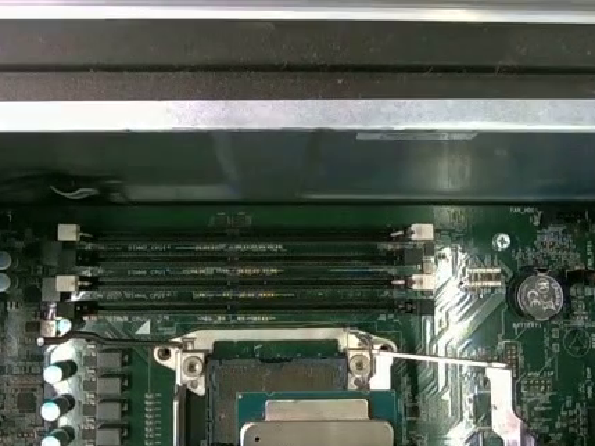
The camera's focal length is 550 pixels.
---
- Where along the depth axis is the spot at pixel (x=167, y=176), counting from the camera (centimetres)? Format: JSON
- {"estimate_cm": 20.3}
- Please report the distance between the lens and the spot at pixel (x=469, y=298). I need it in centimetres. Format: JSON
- {"estimate_cm": 24.0}
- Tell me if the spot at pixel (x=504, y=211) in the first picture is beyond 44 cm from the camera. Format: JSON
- {"estimate": false}
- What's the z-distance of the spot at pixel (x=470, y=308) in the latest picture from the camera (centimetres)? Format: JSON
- {"estimate_cm": 23.9}
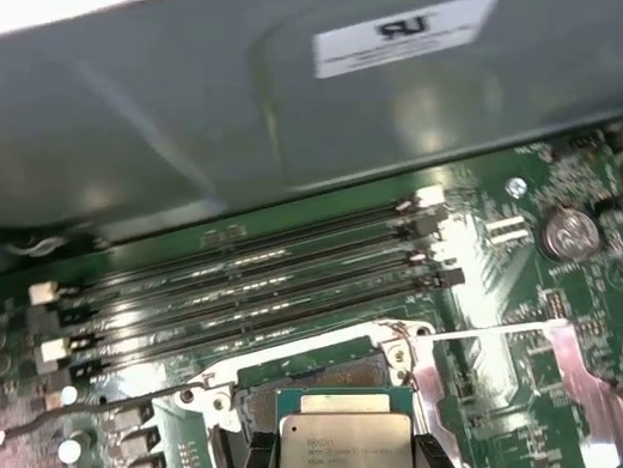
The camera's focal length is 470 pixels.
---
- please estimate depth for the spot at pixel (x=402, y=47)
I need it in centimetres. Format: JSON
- {"estimate_cm": 8.7}
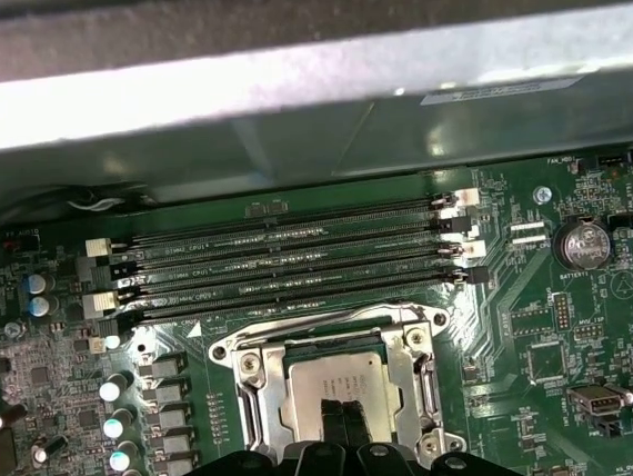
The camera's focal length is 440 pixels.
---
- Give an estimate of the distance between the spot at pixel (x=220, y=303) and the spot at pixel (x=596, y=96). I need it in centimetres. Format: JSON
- {"estimate_cm": 14.6}
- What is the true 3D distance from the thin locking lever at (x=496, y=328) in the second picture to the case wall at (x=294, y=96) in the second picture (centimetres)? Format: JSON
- {"estimate_cm": 13.2}
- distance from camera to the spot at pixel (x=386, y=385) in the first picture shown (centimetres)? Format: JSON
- {"estimate_cm": 22.9}
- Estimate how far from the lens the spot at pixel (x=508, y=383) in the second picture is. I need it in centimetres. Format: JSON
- {"estimate_cm": 18.1}
